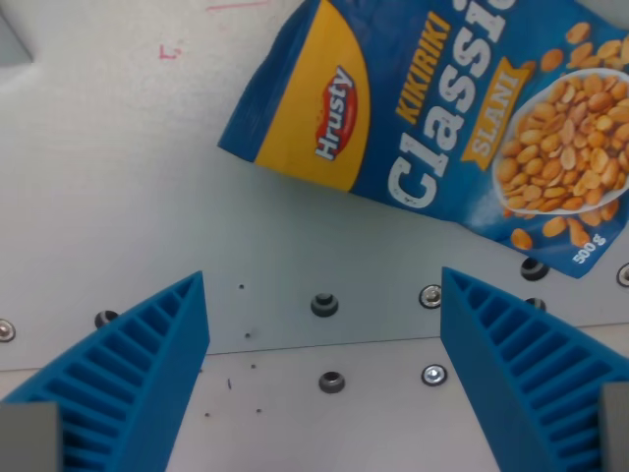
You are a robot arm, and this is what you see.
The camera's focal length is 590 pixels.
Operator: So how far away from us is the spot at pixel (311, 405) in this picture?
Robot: 0.416m, roughly.
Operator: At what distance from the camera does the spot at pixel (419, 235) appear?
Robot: I'd say 0.369m.
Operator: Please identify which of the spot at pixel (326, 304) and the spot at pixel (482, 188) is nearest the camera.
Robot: The spot at pixel (482, 188), it seems.
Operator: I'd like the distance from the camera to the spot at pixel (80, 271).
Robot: Around 0.376m.
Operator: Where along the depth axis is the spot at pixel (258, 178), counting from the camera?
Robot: Approximately 0.354m.
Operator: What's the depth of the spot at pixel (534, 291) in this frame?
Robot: It's roughly 0.387m from the lens.
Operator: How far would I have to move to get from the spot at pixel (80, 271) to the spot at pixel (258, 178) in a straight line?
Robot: Somewhere around 0.129m.
